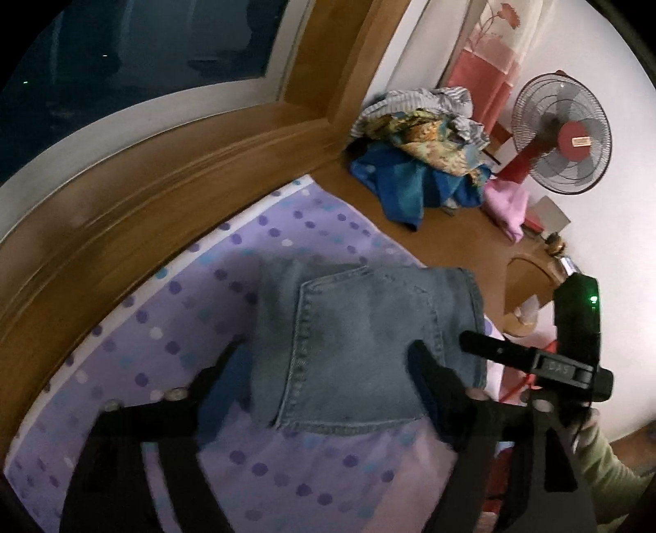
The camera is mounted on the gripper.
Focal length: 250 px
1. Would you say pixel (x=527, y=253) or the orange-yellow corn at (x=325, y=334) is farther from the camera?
Not in view
